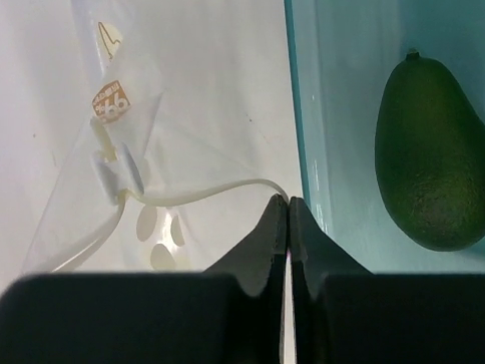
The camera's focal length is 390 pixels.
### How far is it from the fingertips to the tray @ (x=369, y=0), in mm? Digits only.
141

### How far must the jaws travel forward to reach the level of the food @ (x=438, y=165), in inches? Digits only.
1.1

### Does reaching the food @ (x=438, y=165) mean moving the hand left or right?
right

